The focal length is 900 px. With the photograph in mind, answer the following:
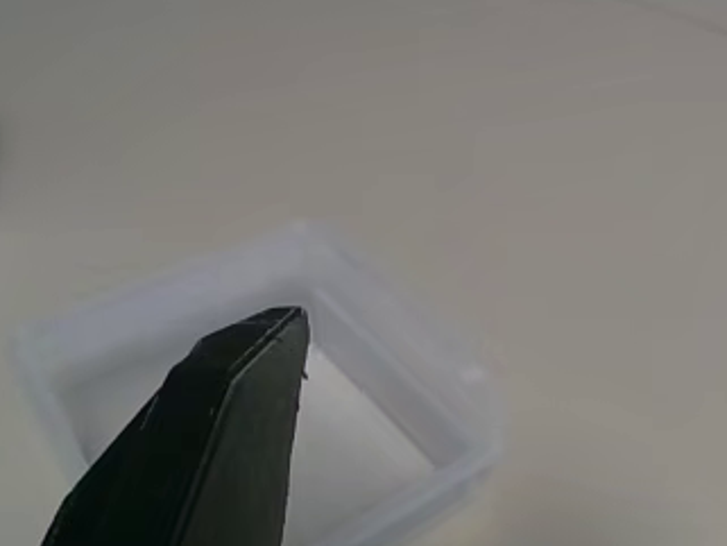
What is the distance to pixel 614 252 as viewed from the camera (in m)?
0.339

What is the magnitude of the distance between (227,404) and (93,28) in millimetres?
526

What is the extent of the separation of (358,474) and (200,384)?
7.08 inches

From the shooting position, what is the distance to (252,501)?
0.101 meters

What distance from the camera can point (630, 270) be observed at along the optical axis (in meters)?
0.329

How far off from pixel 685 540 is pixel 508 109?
0.261m

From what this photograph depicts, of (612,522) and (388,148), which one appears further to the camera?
(388,148)

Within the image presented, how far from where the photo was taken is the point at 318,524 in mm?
260

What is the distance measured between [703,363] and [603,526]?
76 millimetres

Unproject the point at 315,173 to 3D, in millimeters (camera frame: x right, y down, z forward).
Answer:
(-20, -45, 409)

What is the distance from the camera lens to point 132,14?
23.21 inches

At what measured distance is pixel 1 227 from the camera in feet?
1.310

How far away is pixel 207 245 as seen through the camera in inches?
14.66

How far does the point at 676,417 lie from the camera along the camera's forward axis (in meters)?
0.268

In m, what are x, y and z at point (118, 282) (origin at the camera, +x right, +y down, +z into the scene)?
(-0.092, 0.004, 0.358)

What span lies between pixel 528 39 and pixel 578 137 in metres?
0.119

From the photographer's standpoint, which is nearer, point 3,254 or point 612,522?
point 612,522

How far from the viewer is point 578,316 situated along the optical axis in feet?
1.022

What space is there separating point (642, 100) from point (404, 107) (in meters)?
0.121

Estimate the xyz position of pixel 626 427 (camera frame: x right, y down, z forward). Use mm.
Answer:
(81, 48, 268)

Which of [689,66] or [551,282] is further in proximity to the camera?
[689,66]
